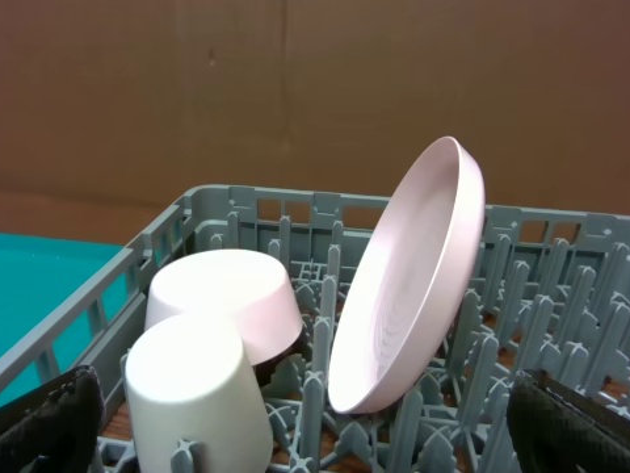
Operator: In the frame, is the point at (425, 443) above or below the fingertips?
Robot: below
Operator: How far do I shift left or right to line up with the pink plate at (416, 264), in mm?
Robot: 81 millimetres right
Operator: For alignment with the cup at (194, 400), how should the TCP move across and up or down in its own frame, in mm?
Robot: 49 millimetres left, 75 millimetres down
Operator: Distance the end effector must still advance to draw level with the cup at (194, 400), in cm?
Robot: 7.0 centimetres
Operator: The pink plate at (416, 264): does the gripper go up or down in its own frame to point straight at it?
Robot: down
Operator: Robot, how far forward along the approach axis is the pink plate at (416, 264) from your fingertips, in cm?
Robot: 20.4 centimetres
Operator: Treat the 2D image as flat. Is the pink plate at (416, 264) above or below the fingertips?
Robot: above
